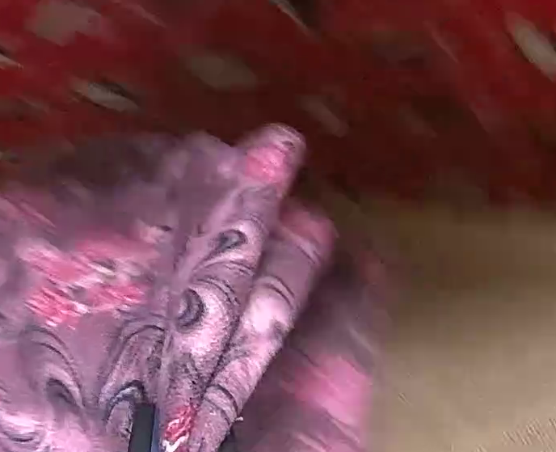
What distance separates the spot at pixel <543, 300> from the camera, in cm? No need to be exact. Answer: about 19 cm
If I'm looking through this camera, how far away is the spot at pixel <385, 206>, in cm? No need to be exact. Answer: about 25 cm
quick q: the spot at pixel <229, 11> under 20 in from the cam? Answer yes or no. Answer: yes
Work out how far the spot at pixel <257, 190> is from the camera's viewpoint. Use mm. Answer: about 153 mm
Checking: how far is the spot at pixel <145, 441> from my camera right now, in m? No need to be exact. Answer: about 0.09 m
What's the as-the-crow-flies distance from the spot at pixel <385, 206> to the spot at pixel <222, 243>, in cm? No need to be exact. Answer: about 13 cm
